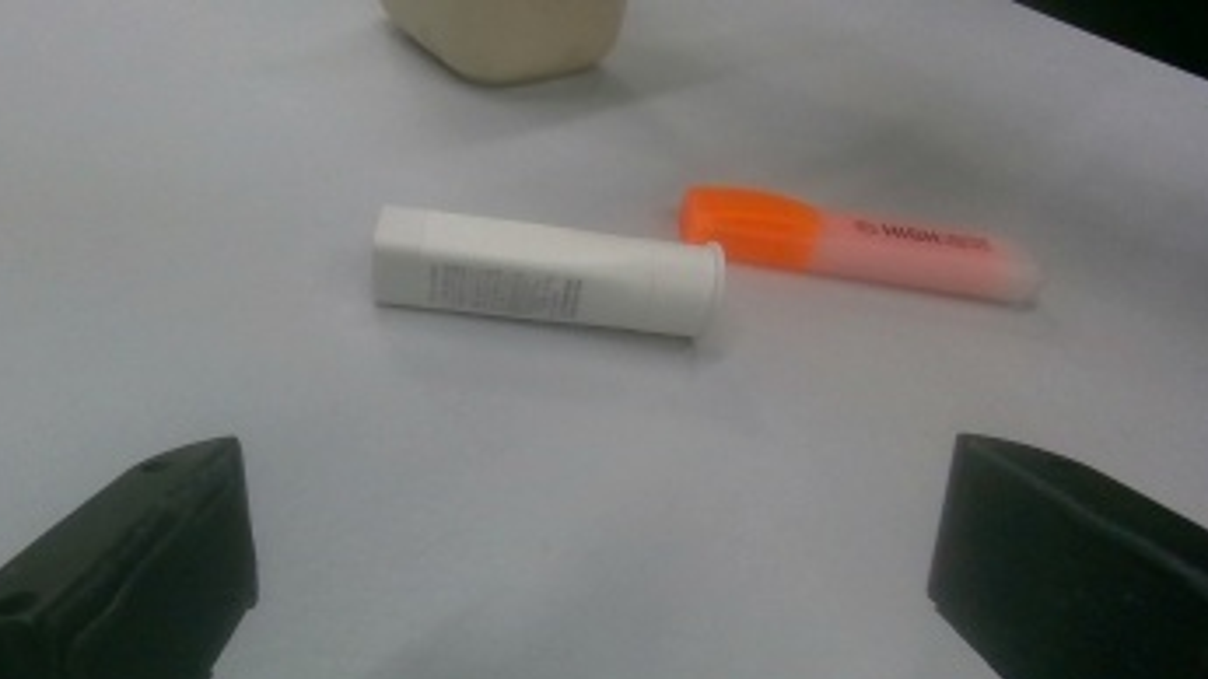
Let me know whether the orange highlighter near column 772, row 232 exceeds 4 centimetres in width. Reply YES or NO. NO
